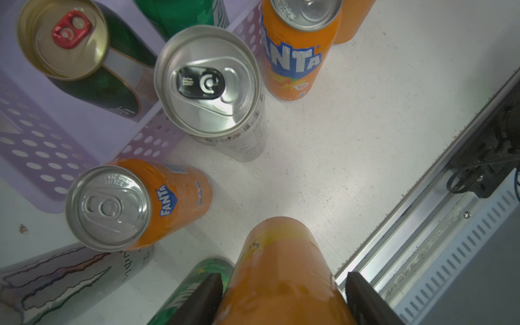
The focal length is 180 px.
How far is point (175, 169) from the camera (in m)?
0.163
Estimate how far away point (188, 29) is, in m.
0.094
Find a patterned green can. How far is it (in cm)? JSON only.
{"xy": [78, 42], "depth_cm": 11.7}
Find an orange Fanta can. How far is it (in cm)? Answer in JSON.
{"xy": [300, 24], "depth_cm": 13.0}
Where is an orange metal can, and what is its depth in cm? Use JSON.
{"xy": [282, 289], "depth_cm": 6.7}
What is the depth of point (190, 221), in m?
0.184
